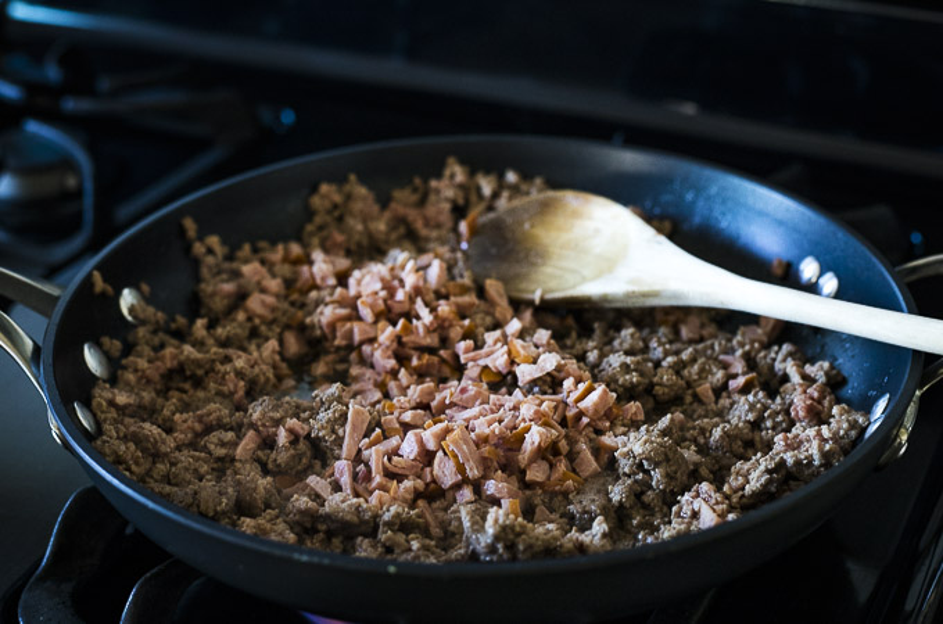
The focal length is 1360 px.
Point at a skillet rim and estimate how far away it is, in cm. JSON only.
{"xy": [470, 570], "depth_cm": 45.9}
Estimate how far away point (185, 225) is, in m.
0.674
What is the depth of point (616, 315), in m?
0.672
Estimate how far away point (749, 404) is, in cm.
59.8
